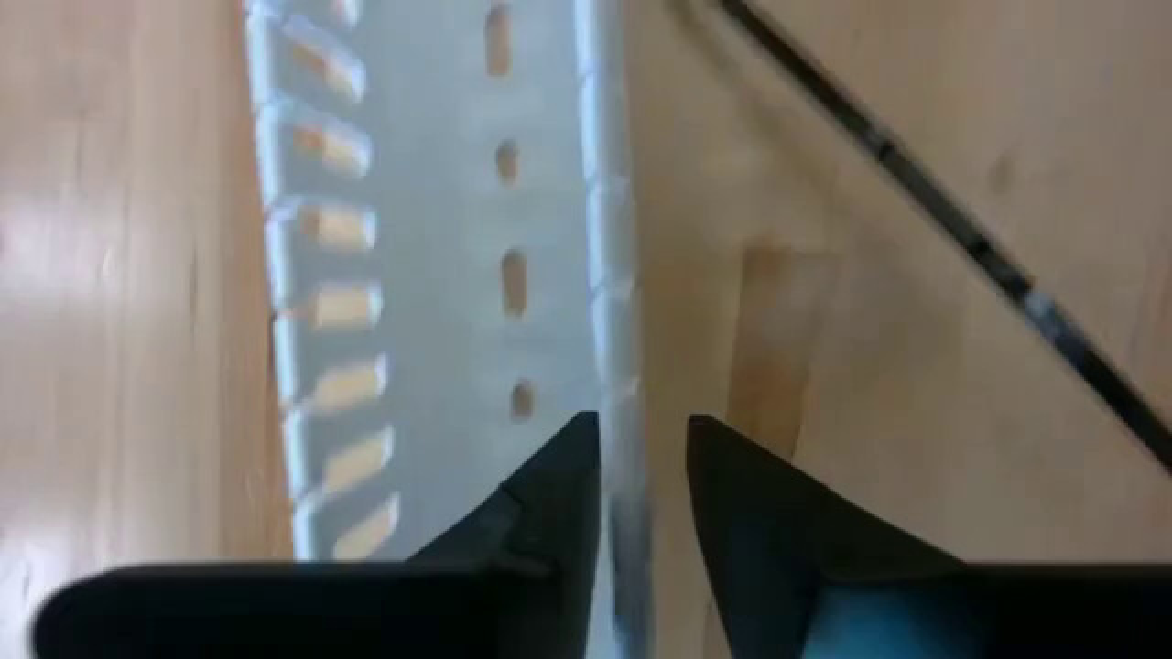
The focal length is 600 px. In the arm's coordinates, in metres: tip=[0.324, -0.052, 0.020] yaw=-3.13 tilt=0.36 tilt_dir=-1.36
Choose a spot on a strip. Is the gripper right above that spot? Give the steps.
Strip: pixel (865, 129)
Spot straight below the gripper: (644, 421)
Error right in the picture ≈ 0.047 m
Error up in the picture ≈ 0.063 m
Picture right, in the arm's axes = (cos(yaw), sin(yaw)) = (cos(-3.13), sin(-3.13)) = (-1.000, -0.012)
Picture up, in the arm's axes = (-sin(yaw), cos(yaw)) = (0.012, -1.000)
Move = error right × picture right + error up × picture up = 0.047 × (-1.000, -0.012) + 0.063 × (0.012, -1.000) = (-0.046, -0.064) m
Target = tip + move = (0.324, -0.052) + (-0.046, -0.064) = (0.278, -0.116) m
Distance to move = √((-0.046)² + (-0.064)²) = 0.079 m
Lined up (within 0.02 m)? 0.079 ≥ 0.02, so no
